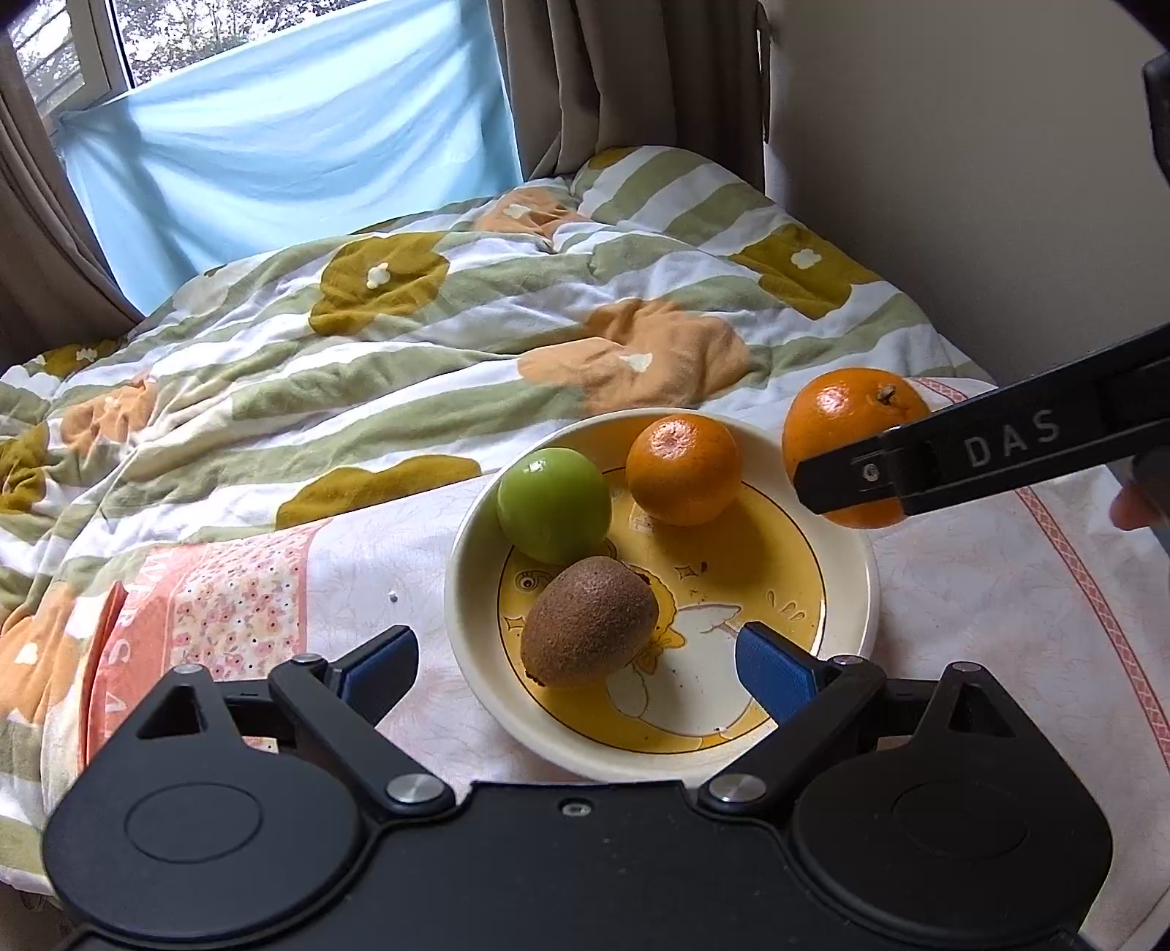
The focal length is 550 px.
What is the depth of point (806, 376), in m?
0.604
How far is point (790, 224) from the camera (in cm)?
81.8
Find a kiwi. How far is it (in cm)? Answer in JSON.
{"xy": [594, 615], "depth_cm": 21.3}
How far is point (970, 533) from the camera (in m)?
0.265
